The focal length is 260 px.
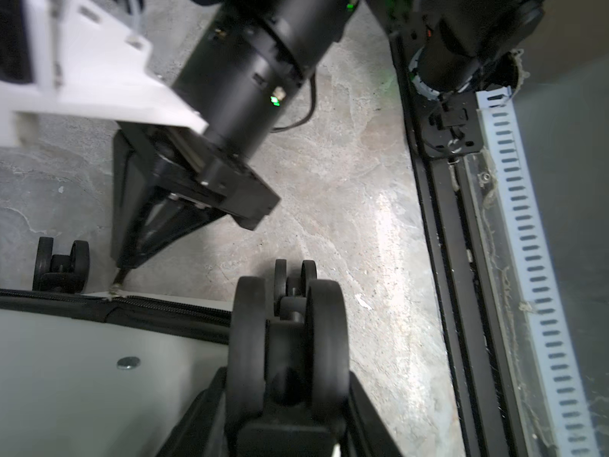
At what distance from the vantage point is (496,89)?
33.8cm

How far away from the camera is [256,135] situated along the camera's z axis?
142mm

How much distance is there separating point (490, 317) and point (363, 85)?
0.298m

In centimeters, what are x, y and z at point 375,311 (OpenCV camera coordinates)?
(8.1, 9.0, 30.3)

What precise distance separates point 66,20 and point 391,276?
1.026 ft

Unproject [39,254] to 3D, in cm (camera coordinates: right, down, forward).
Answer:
(-32.0, 2.9, 28.1)

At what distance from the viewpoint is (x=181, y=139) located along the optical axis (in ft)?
0.395

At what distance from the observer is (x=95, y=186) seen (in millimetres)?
314

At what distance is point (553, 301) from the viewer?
30.5 cm

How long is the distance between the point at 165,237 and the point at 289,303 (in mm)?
99

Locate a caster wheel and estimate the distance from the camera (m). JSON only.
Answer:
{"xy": [246, 328], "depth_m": 0.077}

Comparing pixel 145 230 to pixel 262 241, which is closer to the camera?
pixel 145 230

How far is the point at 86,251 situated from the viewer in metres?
0.288

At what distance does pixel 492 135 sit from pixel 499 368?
251mm

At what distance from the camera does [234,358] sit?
0.241 feet

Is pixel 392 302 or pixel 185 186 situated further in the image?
pixel 392 302

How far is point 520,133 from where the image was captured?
33.1 cm

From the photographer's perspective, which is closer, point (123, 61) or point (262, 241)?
point (123, 61)
